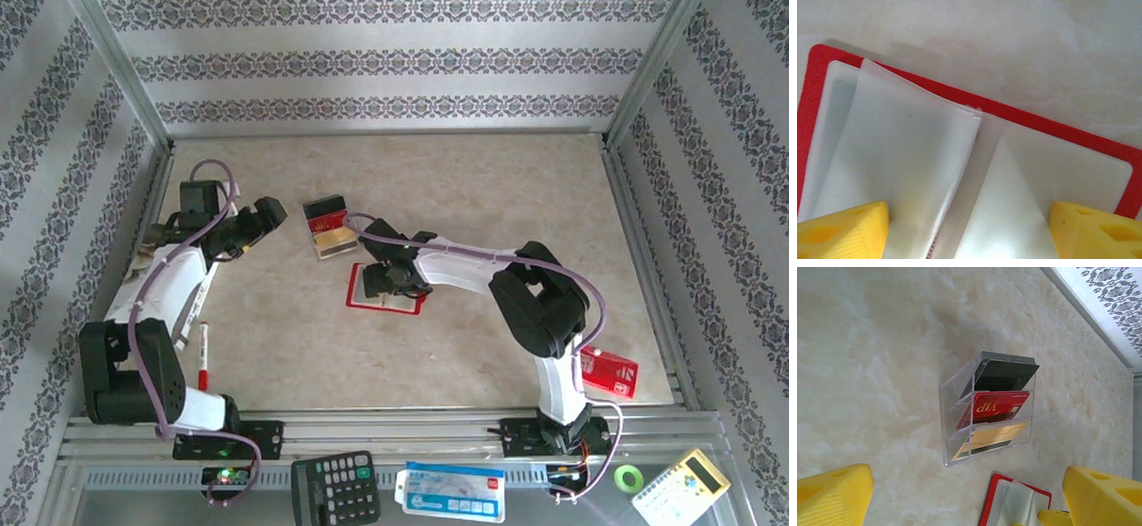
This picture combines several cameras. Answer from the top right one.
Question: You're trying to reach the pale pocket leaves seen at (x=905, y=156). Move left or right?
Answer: Left, I think.

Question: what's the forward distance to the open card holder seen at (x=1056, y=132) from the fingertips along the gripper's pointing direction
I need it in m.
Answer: That'd be 0.012 m.

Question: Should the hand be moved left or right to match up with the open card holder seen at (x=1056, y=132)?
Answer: Looks like right.

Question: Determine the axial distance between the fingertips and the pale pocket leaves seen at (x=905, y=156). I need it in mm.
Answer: Still 8 mm.

